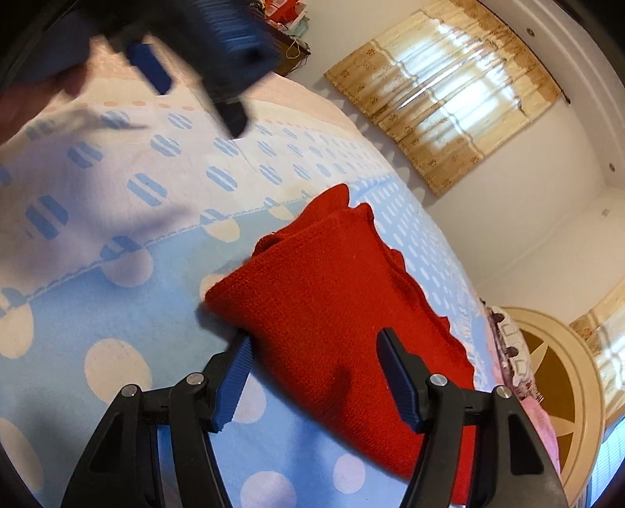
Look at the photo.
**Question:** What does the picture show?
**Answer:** A gripper's black and blue fingers are near a folded red fabric item on a bed with a blue and white patterned sheet, in a room with curtained windows.

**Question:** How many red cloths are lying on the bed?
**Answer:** One

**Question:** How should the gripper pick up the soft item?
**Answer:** Pinch a raised fold and lift gently

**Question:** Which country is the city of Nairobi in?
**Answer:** Kenya

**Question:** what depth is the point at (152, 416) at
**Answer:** 5.7 cm.

